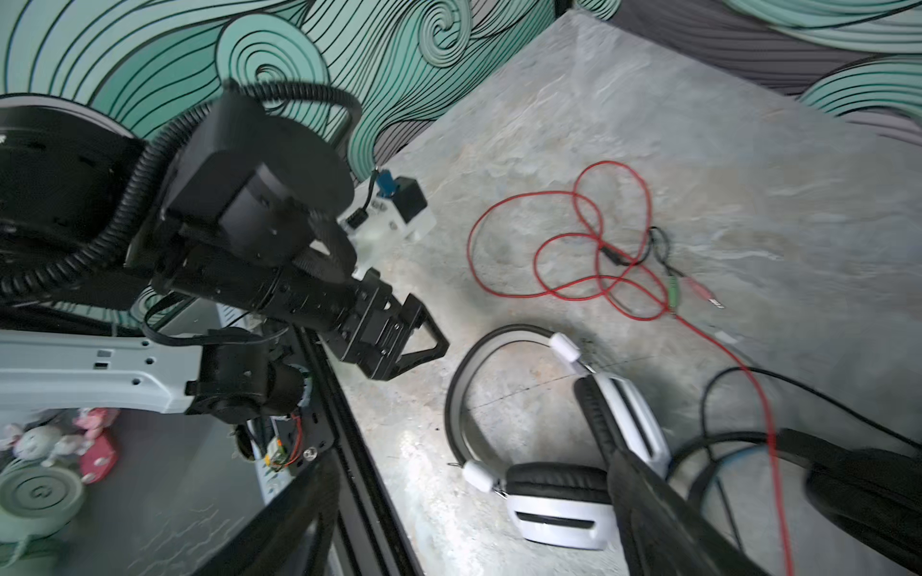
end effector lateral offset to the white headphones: 7 cm to the right
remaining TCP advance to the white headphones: 9 cm
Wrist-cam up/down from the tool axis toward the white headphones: down
